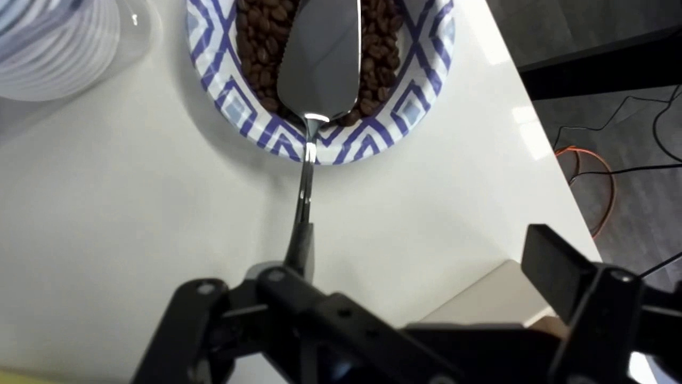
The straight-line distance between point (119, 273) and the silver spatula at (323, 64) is 19 cm.
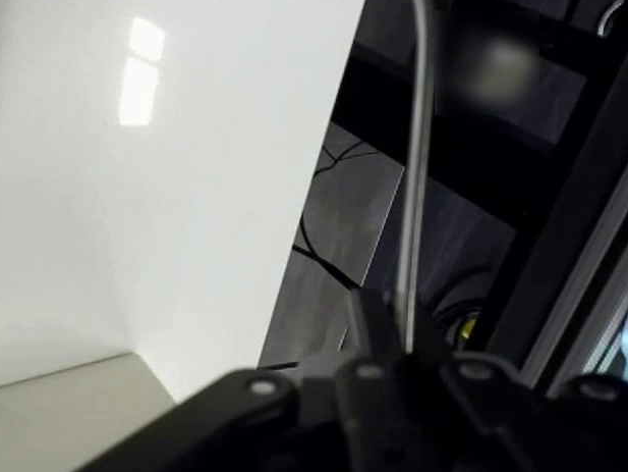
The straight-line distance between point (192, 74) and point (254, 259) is 8 cm.
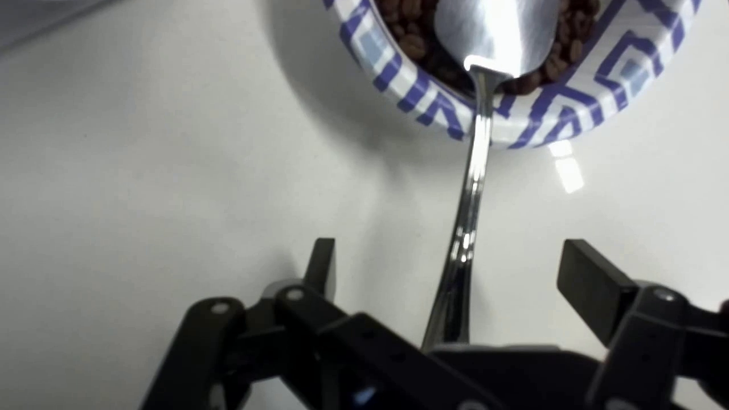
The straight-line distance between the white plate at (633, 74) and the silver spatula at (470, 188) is 8 cm.
